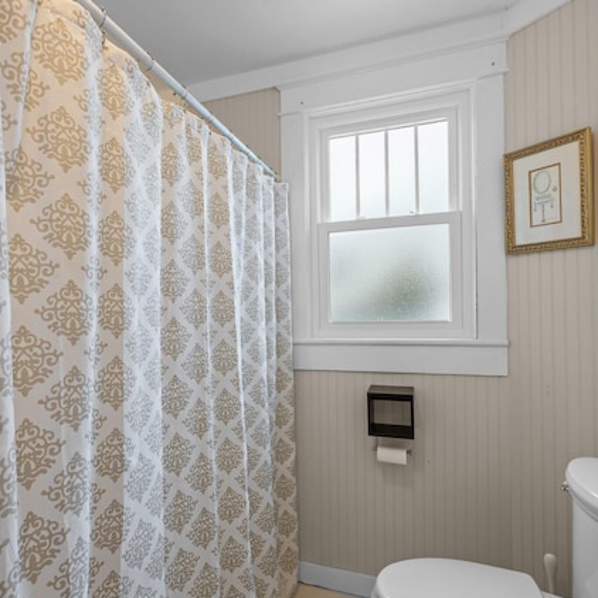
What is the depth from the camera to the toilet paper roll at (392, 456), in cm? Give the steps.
Opposite edges: (375, 453), (408, 456)
Actual size parallel to the image plane ≈ 13.3 cm
Size in pixels = sqrt((408 - 375)^2 + (456 - 453)^2) = 33 px
Focal length ≈ 410 px
Distance = focal length * actual size / size in pixels = 410 * 13.3 / 33 = 165.2 cm
